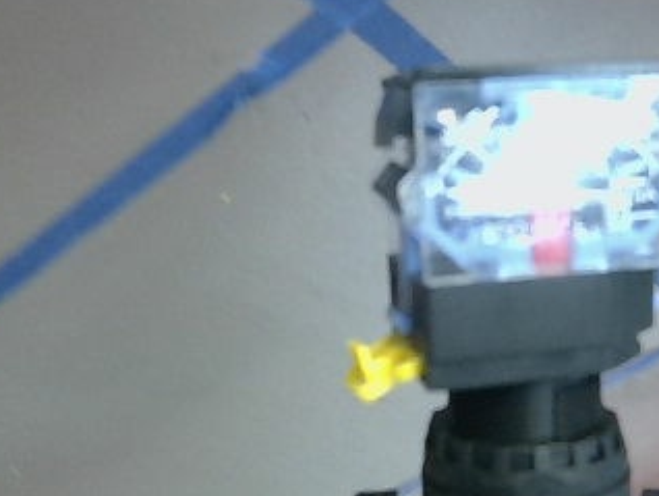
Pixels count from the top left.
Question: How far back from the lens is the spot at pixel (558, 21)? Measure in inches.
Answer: ~9.5in

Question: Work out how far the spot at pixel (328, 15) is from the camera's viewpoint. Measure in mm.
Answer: ~228mm

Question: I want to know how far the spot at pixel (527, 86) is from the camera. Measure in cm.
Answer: ~11.4cm

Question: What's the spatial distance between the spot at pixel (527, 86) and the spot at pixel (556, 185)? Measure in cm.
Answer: ~1.2cm

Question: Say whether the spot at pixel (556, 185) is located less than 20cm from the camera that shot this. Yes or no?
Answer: yes

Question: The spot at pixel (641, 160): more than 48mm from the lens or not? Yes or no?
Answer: yes

